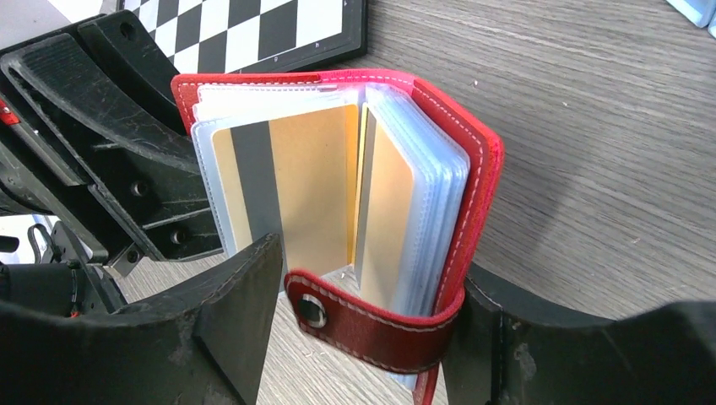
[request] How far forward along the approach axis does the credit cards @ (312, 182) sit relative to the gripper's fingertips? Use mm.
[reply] 10 mm.
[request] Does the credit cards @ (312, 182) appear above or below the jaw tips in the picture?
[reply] Above.
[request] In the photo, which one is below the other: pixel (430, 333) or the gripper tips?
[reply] Pixel (430, 333).
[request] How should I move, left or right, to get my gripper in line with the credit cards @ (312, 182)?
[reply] Left.
